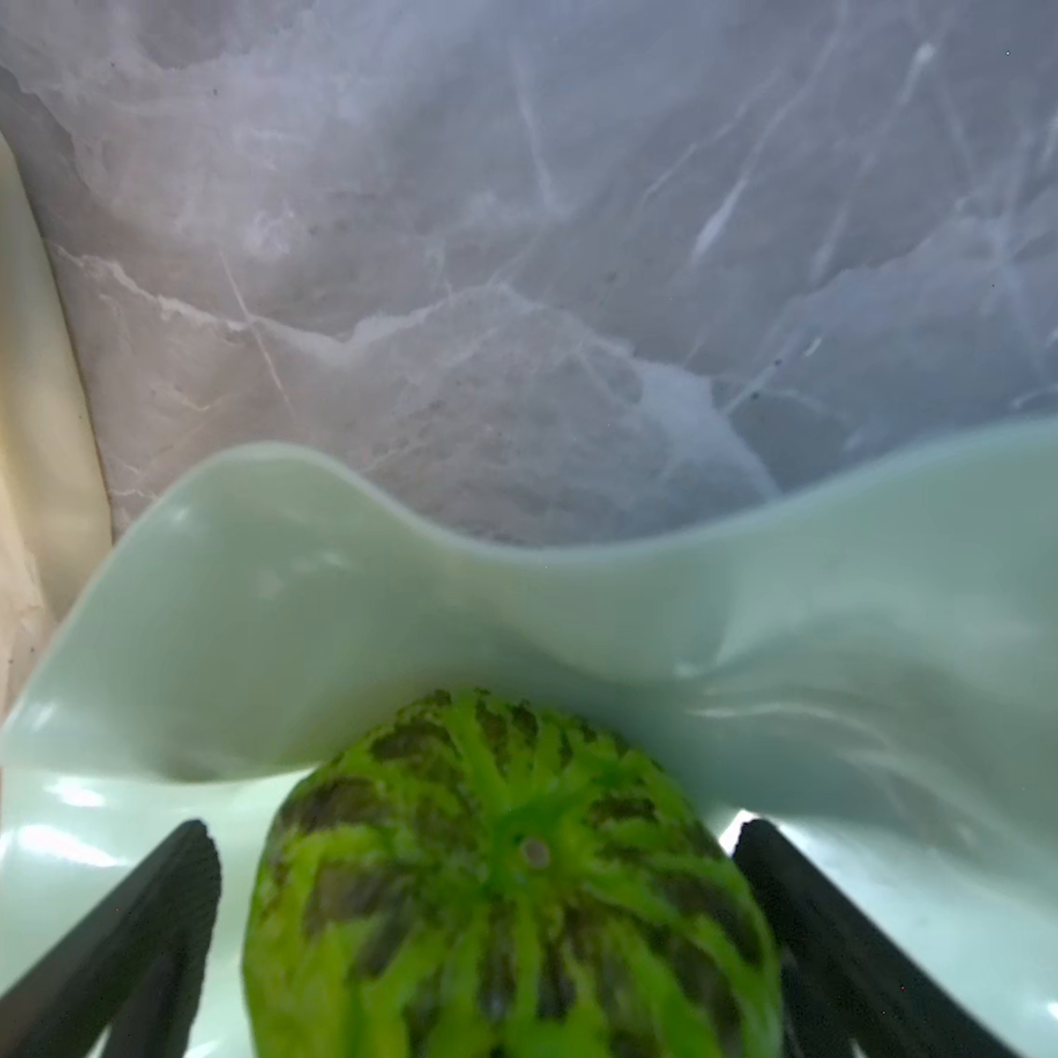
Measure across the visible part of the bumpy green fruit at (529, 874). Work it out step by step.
True span ≈ 6.1 cm
Opposite edges: (257, 874), (740, 874)
Span in pixels = 740 - 257 = 483 px
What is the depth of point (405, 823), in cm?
7.1
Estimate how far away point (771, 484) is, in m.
0.093
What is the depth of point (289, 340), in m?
0.125
